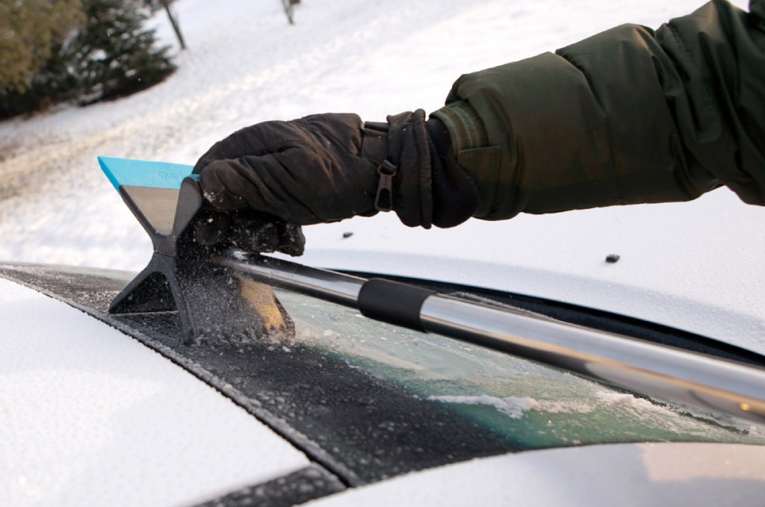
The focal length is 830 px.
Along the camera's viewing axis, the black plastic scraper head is 30 inches out.
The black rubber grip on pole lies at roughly 25 inches from the camera.
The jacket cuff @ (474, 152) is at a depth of 28 inches.
